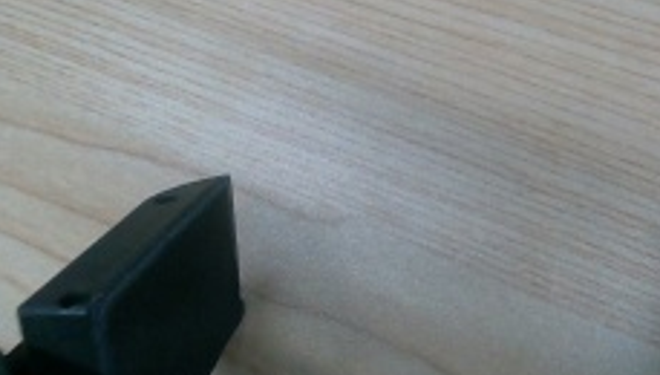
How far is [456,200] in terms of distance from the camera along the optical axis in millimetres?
108

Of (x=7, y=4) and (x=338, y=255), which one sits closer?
(x=338, y=255)

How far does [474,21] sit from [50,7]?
0.090 metres

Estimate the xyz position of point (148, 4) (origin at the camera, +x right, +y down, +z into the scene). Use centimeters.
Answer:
(-3.8, -3.9, 13.9)

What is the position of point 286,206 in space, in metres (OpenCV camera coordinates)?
(-0.007, 0.003, 0.113)

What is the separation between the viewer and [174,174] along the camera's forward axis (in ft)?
0.389

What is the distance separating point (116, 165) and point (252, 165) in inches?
0.98

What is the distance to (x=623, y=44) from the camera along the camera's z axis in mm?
119

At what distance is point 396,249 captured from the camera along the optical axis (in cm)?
10.6

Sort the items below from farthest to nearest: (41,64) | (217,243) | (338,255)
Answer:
(41,64) → (338,255) → (217,243)

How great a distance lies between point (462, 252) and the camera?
10.4cm

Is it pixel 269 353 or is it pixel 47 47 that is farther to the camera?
pixel 47 47

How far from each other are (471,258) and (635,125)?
0.041m

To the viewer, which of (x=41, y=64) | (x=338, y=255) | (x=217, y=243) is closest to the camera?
(x=217, y=243)

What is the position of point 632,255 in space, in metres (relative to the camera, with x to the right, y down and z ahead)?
(0.051, 0.011, 0.099)

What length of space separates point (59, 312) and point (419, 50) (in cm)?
8.5

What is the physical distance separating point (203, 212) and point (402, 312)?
0.123 feet

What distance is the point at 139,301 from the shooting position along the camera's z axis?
68 mm

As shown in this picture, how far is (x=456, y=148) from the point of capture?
0.113m

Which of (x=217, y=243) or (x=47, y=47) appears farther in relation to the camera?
(x=47, y=47)

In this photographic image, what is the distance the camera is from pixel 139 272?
0.068 meters

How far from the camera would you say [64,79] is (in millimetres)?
132
